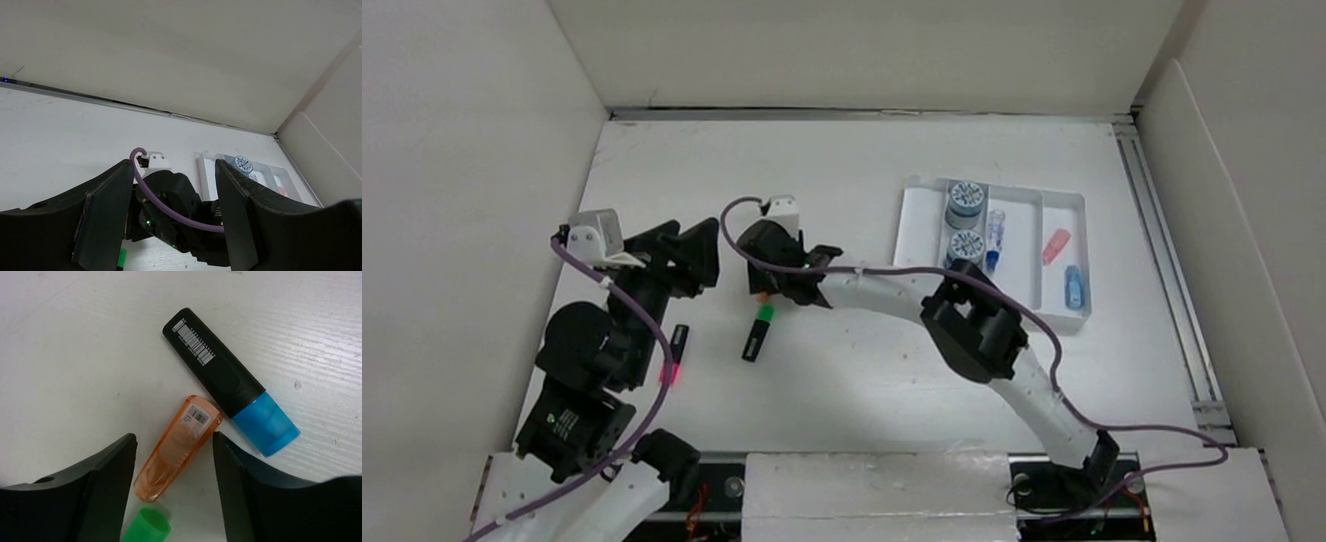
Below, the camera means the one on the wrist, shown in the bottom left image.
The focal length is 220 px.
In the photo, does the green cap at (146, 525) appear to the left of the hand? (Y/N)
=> Y
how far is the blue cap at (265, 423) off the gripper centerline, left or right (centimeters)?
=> Close to 5.4cm to the right.
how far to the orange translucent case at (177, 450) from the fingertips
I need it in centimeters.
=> Approximately 1.1cm.
